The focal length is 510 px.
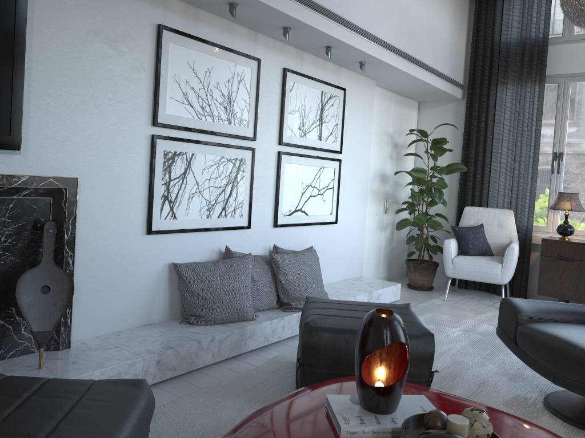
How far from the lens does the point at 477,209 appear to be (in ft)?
15.6

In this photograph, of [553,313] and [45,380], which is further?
[553,313]

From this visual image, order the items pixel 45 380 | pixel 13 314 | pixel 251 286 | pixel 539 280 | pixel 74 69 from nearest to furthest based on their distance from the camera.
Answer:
pixel 45 380, pixel 13 314, pixel 74 69, pixel 251 286, pixel 539 280

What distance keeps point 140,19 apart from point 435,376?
2.34m

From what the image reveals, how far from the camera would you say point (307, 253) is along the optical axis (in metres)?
3.43

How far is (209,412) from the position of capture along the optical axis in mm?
2062

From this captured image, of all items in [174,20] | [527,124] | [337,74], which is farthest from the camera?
[527,124]

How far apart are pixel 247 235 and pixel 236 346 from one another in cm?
79

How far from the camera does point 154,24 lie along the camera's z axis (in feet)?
8.48

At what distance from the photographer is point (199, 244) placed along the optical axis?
2.94m

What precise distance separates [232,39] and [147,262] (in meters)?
1.41

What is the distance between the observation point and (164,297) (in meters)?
2.76

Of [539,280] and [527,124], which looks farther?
[527,124]

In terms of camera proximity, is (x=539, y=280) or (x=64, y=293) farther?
(x=539, y=280)

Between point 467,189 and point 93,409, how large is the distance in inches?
172

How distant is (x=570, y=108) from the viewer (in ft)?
15.1

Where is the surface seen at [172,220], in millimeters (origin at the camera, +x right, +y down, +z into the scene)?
(-651, 121, 2753)

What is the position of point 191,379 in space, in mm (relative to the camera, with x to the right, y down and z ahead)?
(-477, 853, 2383)

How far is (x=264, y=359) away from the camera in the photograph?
271 cm

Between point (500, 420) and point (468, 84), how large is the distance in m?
4.11

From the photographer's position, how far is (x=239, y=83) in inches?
121

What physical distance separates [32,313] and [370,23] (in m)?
2.77

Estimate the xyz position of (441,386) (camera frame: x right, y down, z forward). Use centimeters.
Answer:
(73, 92, 247)
